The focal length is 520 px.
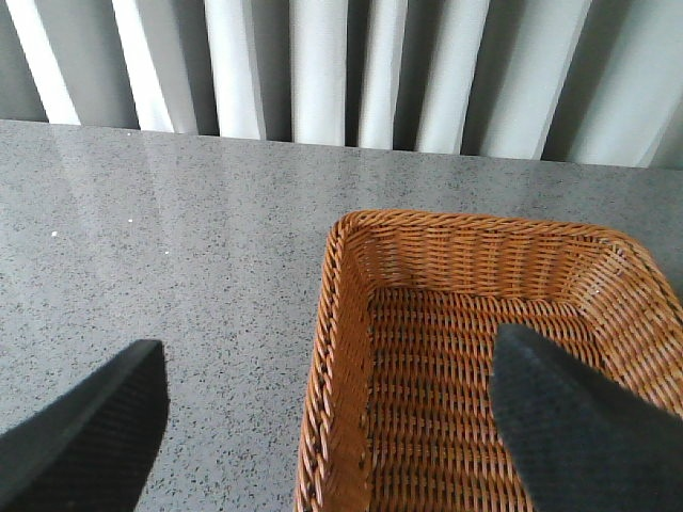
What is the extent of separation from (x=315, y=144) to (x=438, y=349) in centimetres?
31.9

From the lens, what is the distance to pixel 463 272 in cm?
42.9

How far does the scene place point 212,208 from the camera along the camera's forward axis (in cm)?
52.7

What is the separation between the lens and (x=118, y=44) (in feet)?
1.968

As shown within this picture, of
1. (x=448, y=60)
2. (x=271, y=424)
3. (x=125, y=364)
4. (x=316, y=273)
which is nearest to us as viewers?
(x=125, y=364)

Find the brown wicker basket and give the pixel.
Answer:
(480,223)

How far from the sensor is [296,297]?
0.441 metres

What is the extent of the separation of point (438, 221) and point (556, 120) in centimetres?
27.7

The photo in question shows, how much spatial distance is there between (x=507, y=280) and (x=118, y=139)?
46.1 centimetres

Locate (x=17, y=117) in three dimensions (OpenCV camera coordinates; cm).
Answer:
(-40.9, -14.5, 66.5)

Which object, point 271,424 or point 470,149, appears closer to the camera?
point 271,424

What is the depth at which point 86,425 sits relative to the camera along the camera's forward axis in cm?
7.3

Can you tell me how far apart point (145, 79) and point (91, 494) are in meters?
0.578

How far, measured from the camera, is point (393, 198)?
54.9cm

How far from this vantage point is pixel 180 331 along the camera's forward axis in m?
0.411

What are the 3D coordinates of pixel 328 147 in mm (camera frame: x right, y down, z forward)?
(-17, -101, 621)

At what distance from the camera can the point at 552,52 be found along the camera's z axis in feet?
1.719
